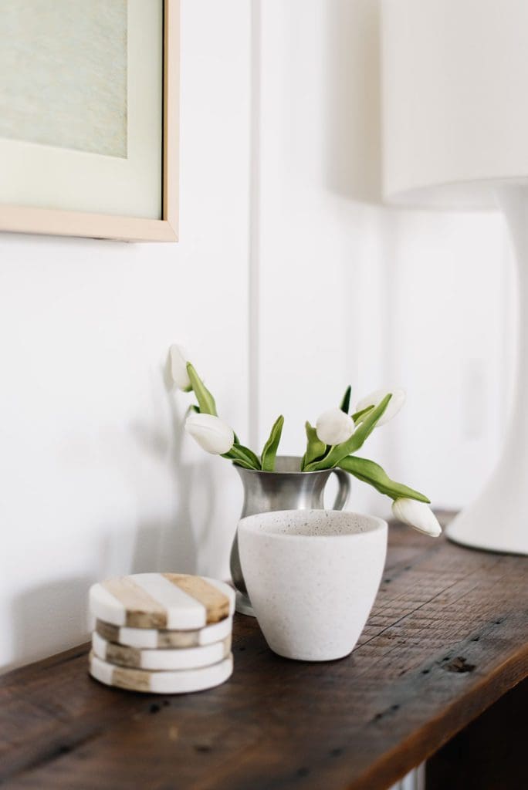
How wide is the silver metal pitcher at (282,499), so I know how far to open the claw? 10.9 centimeters
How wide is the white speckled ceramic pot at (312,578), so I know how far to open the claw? 10.6 centimeters
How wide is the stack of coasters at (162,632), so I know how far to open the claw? 9.1 centimeters
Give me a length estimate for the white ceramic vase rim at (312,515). 11.0 centimeters
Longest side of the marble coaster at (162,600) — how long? 9.6 centimeters
